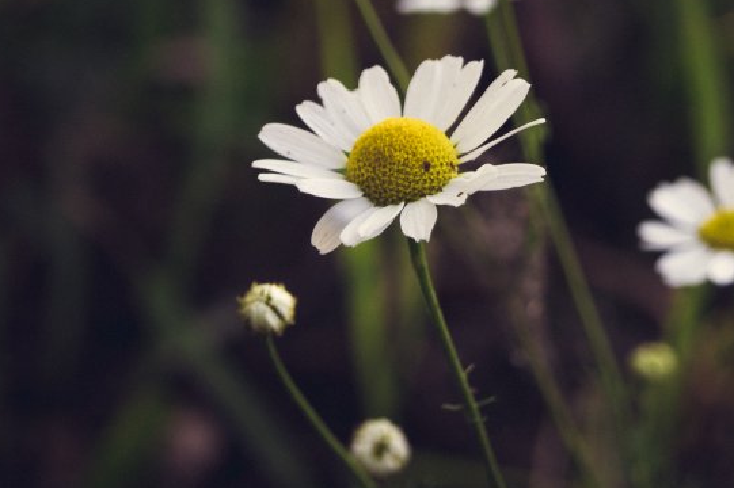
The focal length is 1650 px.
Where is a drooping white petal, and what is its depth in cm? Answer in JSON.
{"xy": [300, 145], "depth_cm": 14.3}
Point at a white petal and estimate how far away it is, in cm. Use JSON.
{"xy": [293, 168], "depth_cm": 13.7}
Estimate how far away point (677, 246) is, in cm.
17.0
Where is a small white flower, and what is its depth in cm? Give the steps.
Location: (398, 148)
Endpoints: (259, 178), (544, 121)
Span in the image = sqrt((544 - 259)**2 + (178 - 121)**2) = 291 px
Physical span ~ 2.5 cm
Depth = focal length * physical span / span in the image = 1650 * 2.5 / 291 = 14.2 cm
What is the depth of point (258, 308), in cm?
13.8
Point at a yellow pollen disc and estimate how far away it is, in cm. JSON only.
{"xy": [402, 161], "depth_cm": 13.8}
